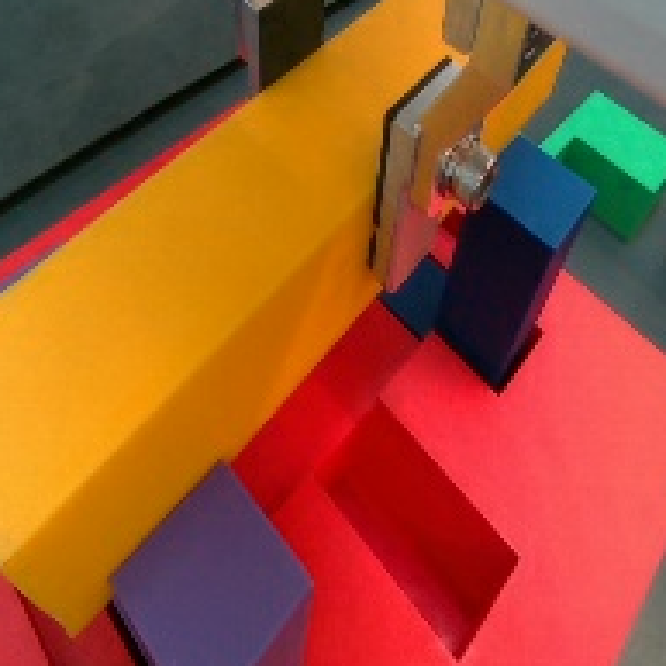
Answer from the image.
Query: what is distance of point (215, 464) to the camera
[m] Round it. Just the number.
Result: 0.12
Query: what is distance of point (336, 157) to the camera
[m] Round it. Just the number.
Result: 0.12
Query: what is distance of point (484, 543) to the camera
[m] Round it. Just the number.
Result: 0.19
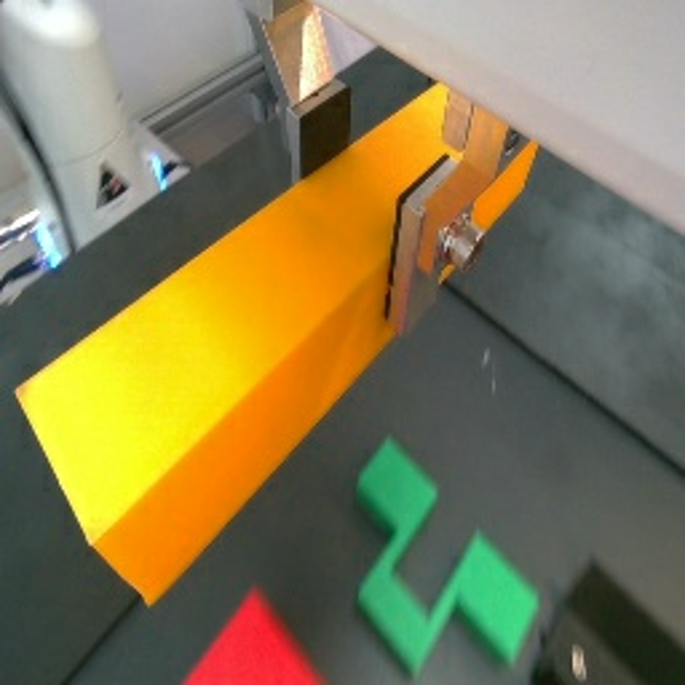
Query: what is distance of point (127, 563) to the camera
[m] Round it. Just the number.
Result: 0.10
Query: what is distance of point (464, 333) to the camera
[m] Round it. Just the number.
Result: 0.51
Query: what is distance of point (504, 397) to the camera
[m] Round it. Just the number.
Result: 0.46
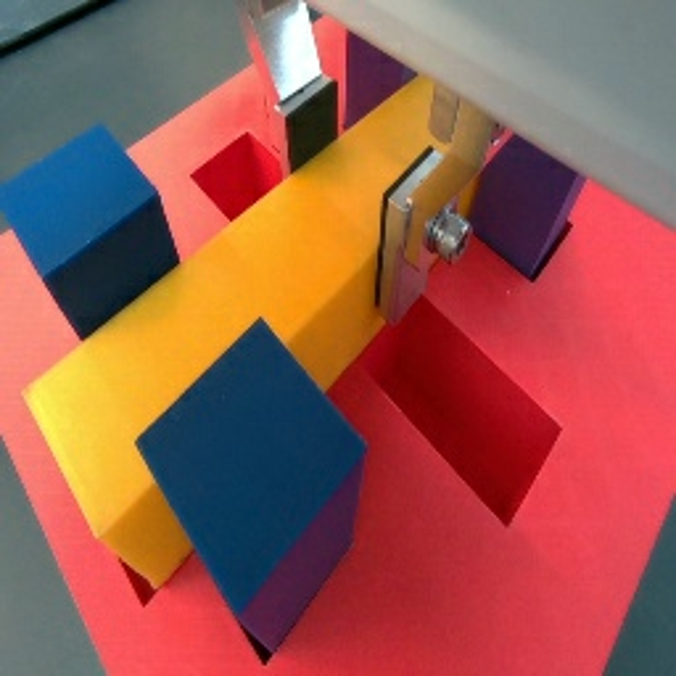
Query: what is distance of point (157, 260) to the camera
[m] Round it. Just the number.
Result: 0.11
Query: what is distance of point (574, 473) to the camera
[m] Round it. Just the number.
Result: 0.13
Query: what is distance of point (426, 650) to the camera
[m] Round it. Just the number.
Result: 0.11
